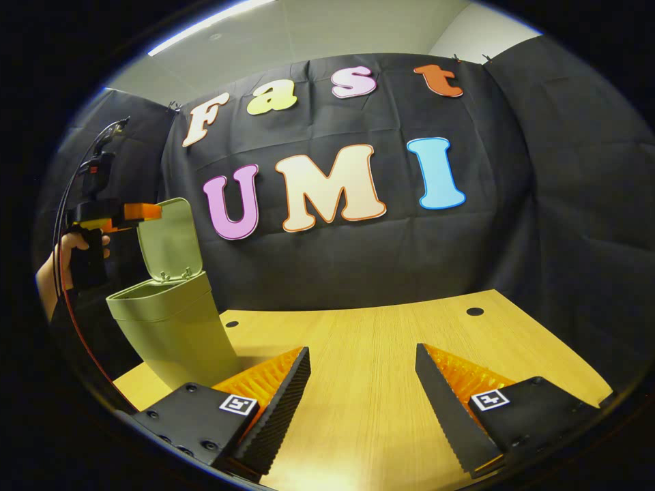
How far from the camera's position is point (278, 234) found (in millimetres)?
788

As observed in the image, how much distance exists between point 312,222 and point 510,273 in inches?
30.90

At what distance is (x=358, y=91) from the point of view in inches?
27.23

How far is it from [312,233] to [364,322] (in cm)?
38.0

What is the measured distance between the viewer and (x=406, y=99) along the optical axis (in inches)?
25.47

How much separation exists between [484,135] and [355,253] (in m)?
0.748

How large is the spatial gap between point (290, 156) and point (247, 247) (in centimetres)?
42.4

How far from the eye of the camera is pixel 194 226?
0.444 meters

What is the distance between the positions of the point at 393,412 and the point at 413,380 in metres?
0.099

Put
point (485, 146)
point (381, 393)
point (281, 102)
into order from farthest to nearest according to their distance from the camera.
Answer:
1. point (281, 102)
2. point (485, 146)
3. point (381, 393)

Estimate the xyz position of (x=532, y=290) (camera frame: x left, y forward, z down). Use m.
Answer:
(-0.840, 0.586, 0.210)

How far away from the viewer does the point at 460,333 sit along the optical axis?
1.475 feet

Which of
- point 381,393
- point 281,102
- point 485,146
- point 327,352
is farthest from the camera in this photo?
point 281,102

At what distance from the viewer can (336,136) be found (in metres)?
0.717

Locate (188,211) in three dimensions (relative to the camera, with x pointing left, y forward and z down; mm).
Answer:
(329, 431, -90)

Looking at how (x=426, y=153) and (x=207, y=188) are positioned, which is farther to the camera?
(x=207, y=188)

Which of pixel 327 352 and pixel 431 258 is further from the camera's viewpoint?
pixel 431 258

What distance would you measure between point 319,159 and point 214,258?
63.1 centimetres

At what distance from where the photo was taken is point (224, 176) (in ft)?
2.675

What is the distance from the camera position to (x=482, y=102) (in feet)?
1.844

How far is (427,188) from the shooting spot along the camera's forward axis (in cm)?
66.1

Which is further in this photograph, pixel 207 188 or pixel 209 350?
pixel 207 188

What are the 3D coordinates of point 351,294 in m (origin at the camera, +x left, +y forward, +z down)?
(-0.084, 0.757, 0.200)
